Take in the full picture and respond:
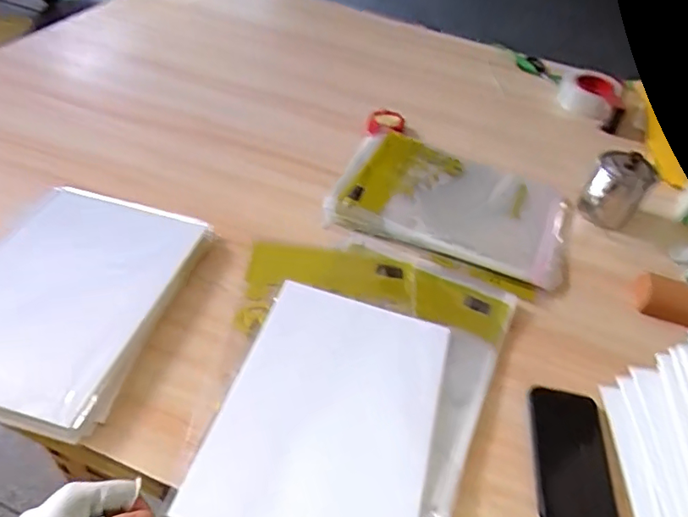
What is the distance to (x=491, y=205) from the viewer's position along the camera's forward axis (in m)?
0.779

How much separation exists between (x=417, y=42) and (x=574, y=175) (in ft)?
1.349

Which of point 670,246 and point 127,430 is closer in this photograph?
point 127,430

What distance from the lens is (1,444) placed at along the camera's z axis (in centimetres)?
123.2

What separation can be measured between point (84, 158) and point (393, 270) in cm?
49.2

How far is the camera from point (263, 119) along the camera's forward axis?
93.7cm

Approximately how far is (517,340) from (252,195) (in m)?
0.440

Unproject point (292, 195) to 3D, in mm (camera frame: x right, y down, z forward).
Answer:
(-81, -99, 809)

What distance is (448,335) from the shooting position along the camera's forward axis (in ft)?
2.005

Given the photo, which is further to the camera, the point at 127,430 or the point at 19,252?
the point at 19,252

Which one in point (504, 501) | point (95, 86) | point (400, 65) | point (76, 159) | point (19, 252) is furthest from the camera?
point (400, 65)

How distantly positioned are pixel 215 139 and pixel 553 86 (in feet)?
2.456

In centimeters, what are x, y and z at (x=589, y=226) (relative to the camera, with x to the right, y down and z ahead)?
(37.5, -4.9, 78.8)

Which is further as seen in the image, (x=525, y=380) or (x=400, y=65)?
(x=400, y=65)

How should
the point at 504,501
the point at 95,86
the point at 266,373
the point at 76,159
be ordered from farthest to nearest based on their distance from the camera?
the point at 95,86
the point at 76,159
the point at 266,373
the point at 504,501

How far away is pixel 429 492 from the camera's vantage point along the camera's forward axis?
47.6 centimetres

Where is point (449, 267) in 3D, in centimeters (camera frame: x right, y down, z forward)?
(14.3, 1.2, 69.9)

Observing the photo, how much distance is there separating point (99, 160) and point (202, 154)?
152 millimetres

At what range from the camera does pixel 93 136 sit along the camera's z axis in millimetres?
822

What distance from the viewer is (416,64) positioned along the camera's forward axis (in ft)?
3.451

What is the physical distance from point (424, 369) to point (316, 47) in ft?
2.561

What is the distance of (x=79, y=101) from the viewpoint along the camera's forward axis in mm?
856

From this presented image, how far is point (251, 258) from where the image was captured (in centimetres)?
66.7
